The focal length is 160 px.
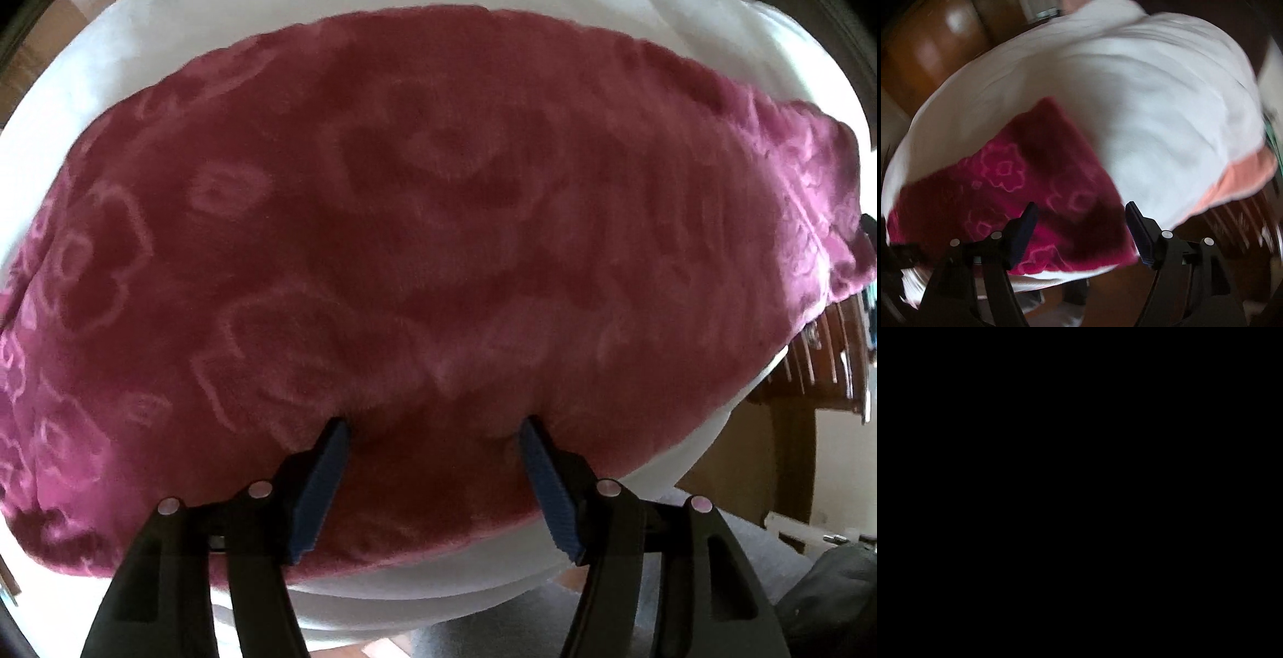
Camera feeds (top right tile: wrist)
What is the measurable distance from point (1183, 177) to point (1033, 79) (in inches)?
12.37

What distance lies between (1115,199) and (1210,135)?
17.9 centimetres

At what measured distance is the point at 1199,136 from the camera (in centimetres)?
16.4

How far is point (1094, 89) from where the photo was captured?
0.611 feet

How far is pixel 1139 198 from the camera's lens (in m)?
0.163

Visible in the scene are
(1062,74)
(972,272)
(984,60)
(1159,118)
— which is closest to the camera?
(972,272)

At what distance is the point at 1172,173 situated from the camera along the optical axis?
166 millimetres

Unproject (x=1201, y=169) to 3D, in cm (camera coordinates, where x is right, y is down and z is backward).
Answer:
(17.4, 0.4, -17.3)

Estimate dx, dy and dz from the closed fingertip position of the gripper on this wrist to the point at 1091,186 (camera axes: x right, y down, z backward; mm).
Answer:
(9, -20, -5)

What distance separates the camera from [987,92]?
1.016 ft

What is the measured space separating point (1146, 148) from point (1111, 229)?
0.094 metres

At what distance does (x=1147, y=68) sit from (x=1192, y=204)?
0.695 feet

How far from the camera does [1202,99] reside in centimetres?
15.5

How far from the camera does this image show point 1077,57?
22.3 centimetres

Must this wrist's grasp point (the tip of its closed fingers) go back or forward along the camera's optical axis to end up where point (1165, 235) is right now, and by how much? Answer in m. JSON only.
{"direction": "back", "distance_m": 0.057}

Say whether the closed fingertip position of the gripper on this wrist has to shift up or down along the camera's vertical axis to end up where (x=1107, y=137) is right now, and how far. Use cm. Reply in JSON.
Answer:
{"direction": "up", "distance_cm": 6.8}

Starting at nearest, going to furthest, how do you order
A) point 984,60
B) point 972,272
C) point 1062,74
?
point 972,272
point 1062,74
point 984,60

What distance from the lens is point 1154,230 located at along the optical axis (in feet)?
0.268

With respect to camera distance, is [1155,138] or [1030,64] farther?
[1030,64]

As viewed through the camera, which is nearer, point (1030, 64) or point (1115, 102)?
point (1115, 102)

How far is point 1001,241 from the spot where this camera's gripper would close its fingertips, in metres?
0.073

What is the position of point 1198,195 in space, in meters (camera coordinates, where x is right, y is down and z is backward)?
(0.185, 0.045, -0.186)

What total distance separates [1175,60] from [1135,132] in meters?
0.154

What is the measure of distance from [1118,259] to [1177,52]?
0.959ft

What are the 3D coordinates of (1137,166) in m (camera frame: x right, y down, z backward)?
(0.062, 0.000, -0.159)

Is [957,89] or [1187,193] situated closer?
[1187,193]

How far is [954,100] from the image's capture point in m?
0.342
